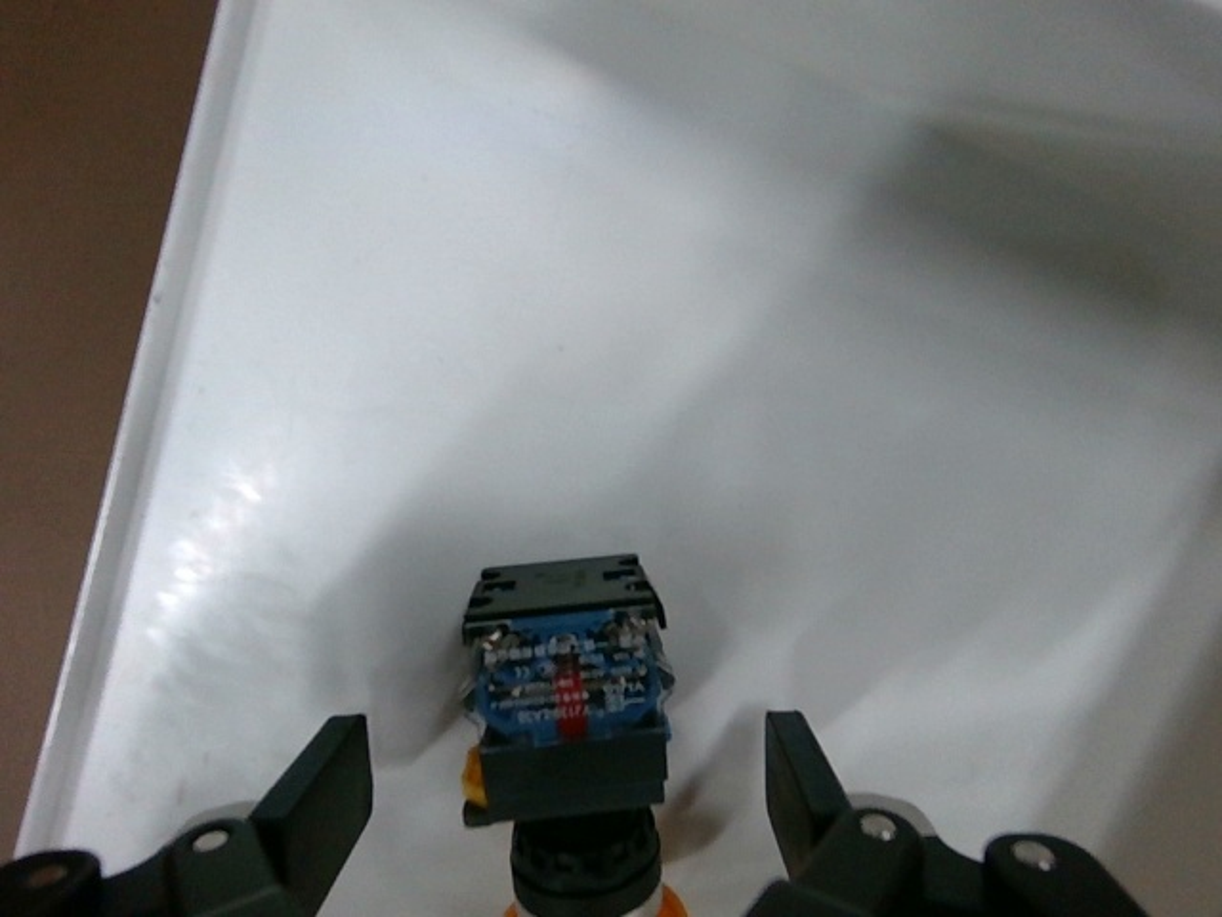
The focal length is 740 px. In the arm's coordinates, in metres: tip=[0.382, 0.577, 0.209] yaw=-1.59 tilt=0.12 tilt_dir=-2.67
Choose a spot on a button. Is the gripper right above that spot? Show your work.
Button: at (568, 717)
Going straight down, the gripper lands at: (567, 730)
Error right in the image ≈ 0.001 m
Error up in the image ≈ 0.016 m
Image right, in the arm's axes = (cos(yaw), sin(yaw)) = (cos(-1.59), sin(-1.59)) = (-0.019, -1.000)
Image up, in the arm's axes = (-sin(yaw), cos(yaw)) = (1.000, -0.019)
Move = error right × image right + error up × image up = 0.001 × (-0.019, -1.000) + 0.016 × (1.000, -0.019) = (0.016, -0.001) m
New position = tip + move = (0.382, 0.577) + (0.016, -0.001) = (0.398, 0.576) m
Distance to move = √(0.016² + (-0.001)²) = 0.016 m
Lined up (within 0.02 m)? 0.016 < 0.02, so yes
